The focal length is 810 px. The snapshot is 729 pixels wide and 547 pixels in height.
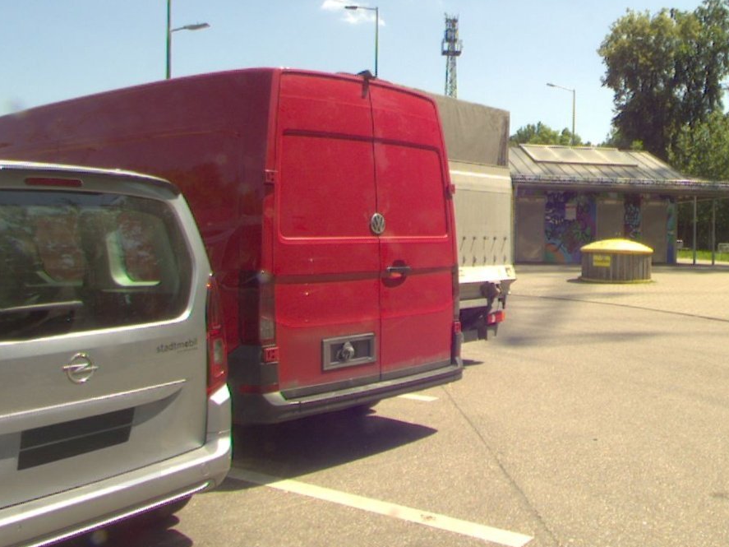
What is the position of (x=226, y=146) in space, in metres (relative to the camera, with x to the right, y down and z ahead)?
(-0.86, -0.78, 5.35)

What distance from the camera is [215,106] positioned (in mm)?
5457

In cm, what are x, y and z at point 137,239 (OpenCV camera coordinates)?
(-101, -15, 393)

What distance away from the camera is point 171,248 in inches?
163

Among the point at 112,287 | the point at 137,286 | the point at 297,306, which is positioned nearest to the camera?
the point at 112,287

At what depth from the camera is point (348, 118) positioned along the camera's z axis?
544 cm

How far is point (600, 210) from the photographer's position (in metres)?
28.7

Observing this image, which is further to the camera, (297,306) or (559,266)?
(559,266)

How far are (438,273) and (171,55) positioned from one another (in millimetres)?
24488

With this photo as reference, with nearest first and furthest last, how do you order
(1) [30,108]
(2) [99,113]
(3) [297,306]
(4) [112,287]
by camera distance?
(4) [112,287] → (3) [297,306] → (2) [99,113] → (1) [30,108]

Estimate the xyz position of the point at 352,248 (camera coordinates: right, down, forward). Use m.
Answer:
(-0.07, -0.16, 5.41)

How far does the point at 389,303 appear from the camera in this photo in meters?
5.64

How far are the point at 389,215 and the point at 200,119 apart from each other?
1.38 m

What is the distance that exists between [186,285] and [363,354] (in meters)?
1.71

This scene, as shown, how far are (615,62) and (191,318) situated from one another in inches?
2451

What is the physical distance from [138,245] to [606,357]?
6.91m

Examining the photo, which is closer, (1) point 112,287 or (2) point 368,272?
(1) point 112,287

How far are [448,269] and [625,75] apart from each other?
58086 mm

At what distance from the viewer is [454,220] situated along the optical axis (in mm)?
6218

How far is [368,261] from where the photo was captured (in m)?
5.52

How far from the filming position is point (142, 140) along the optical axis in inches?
239

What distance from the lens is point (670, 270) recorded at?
24948 millimetres

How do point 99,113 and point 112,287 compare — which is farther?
point 99,113
